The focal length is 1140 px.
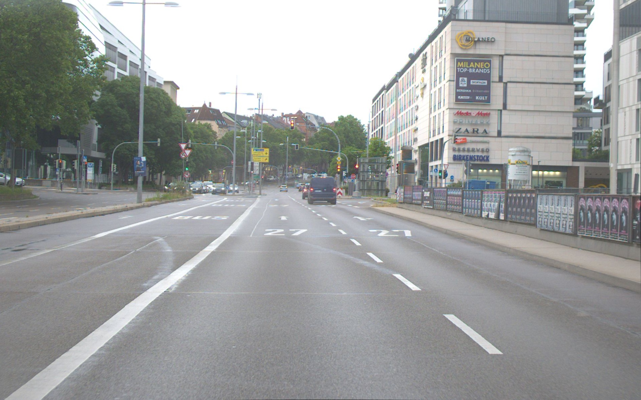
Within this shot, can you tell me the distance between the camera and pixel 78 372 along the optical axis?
9183 millimetres

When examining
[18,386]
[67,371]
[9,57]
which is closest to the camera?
[18,386]

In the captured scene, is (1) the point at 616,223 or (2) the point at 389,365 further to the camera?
(1) the point at 616,223

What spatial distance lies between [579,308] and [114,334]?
6346 millimetres

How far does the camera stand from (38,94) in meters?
79.3

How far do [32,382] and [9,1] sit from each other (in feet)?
237

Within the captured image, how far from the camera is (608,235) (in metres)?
23.5

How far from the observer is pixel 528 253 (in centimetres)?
2445

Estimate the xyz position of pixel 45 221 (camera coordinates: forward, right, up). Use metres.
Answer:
(38.81, -9.24, -0.86)

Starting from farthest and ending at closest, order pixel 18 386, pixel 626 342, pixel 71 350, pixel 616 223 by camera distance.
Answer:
1. pixel 616 223
2. pixel 626 342
3. pixel 71 350
4. pixel 18 386

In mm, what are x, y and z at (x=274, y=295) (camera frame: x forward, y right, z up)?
(15700, -604, -1353)

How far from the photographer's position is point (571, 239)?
26.8m

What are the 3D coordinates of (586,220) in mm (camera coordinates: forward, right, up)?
(25305, 5921, -540)

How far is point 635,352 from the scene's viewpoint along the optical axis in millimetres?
10620

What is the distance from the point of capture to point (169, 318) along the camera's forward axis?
42.6 feet

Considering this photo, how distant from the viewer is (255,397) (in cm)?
818

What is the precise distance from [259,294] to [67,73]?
66.2 metres

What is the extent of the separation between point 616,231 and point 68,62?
60485mm

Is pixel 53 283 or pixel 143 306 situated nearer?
pixel 143 306

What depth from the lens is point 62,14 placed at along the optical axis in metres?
76.7

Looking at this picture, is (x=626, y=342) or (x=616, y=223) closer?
(x=626, y=342)

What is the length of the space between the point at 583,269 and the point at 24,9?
6235cm

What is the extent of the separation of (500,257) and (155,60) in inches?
1928
